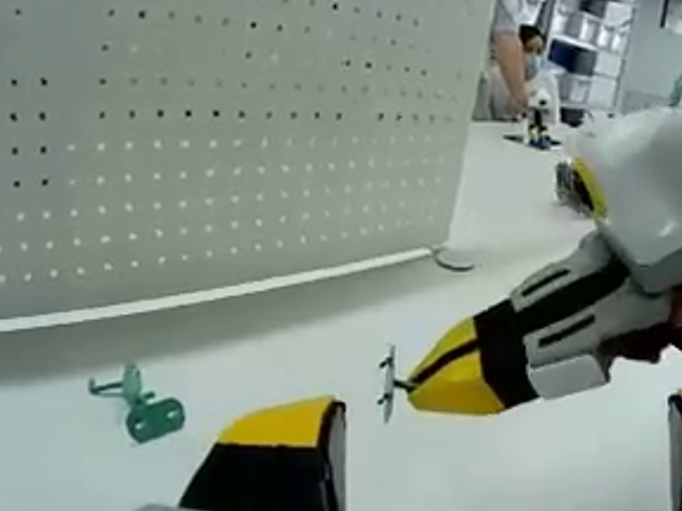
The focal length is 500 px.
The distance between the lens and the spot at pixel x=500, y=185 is 975 mm.
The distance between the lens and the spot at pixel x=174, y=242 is 444 mm.
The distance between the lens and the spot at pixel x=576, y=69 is 3951 mm.
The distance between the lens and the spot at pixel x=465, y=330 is 251 mm.
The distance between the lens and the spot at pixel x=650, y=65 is 4003 mm.
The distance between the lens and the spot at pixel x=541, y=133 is 1519 mm.
